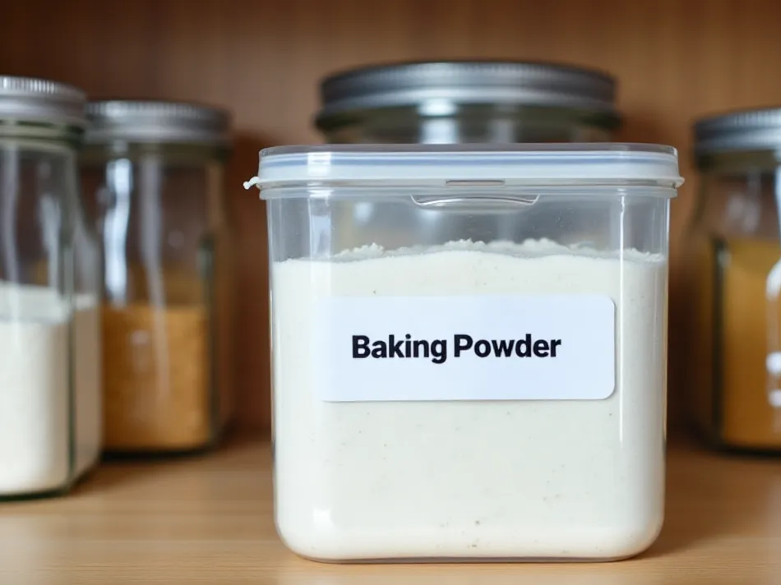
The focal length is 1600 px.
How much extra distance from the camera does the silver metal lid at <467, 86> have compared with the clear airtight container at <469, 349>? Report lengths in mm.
142 mm.

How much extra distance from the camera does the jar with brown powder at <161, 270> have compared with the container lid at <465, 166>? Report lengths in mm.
174 mm.

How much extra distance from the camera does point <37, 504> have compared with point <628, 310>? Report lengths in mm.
82 mm.

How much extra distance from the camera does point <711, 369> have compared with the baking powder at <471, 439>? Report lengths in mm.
185 mm.

